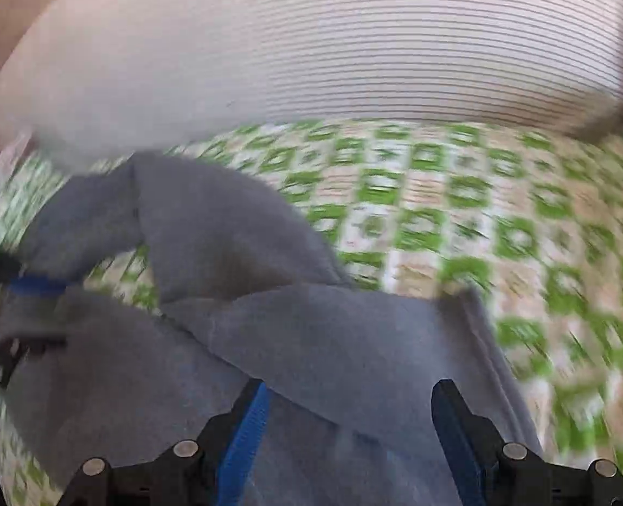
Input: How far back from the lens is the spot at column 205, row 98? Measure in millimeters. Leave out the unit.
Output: 434
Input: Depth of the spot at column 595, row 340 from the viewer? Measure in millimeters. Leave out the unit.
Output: 141
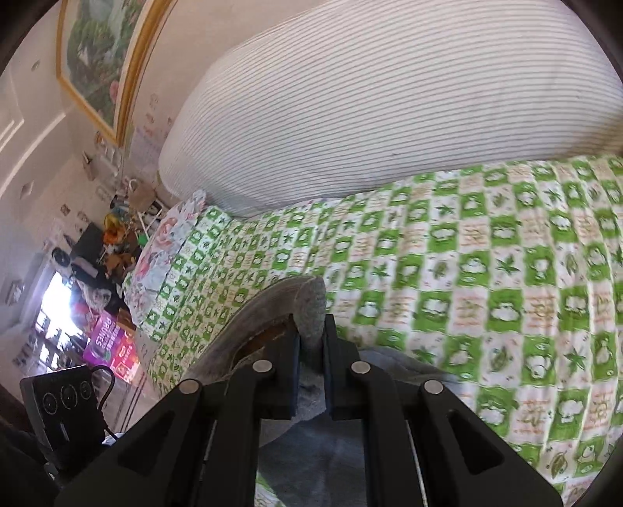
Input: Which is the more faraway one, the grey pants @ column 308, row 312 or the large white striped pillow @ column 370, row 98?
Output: large white striped pillow
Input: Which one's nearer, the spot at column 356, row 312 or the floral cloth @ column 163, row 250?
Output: spot at column 356, row 312
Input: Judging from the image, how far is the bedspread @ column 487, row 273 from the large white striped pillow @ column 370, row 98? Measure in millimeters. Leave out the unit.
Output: 323
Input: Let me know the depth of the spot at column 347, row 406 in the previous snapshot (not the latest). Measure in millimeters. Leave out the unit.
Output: 152
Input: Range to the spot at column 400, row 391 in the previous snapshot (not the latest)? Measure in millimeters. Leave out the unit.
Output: 149
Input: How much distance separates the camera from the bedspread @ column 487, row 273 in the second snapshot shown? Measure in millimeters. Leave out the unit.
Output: 193
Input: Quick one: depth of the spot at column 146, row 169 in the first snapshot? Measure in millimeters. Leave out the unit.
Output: 365
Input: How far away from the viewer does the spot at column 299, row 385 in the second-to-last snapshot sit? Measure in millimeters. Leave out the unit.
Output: 165
